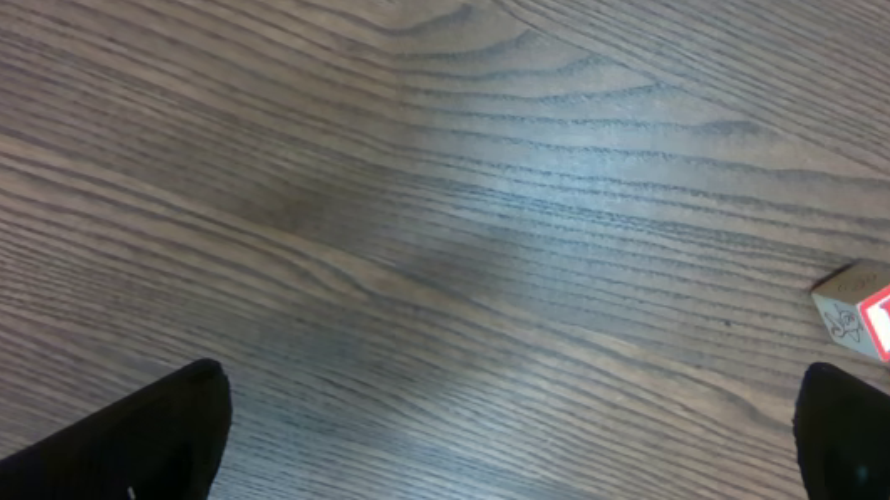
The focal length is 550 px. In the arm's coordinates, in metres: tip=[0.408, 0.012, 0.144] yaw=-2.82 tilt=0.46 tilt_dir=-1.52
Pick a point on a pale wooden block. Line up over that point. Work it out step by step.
Pale wooden block: pixel (869, 299)
Going straight down, the gripper lands at: (457, 271)
Error right in the image: about 0.178 m
Error up in the image: about -0.010 m
Image right, in the arm's axes = (cos(yaw), sin(yaw)) = (cos(-2.82), sin(-2.82)) = (-0.949, -0.316)
Image up, in the arm's axes = (-sin(yaw), cos(yaw)) = (0.316, -0.949)
Move = error right * image right + error up * image up = 0.178 * (-0.949, -0.316) + (-0.010) * (0.316, -0.949) = (-0.172, -0.047) m
Target = tip + move = (0.408, 0.012) + (-0.172, -0.047) = (0.236, -0.035) m
Length of the move = sqrt((-0.172)^2 + (-0.047)^2) = 0.178 m
Lined up before the move (within 0.02 m)? 0.178 >= 0.02, so no
